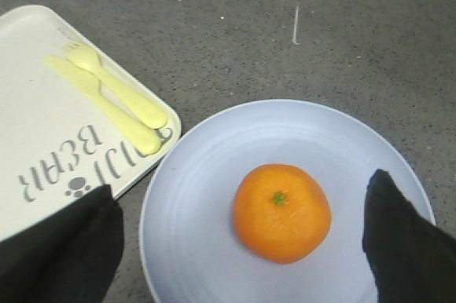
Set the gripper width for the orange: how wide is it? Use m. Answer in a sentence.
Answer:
The orange is approximately 0.071 m in width.
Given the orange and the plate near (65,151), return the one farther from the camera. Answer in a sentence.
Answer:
Looking at the orange and the plate near (65,151), the one further back is the plate.
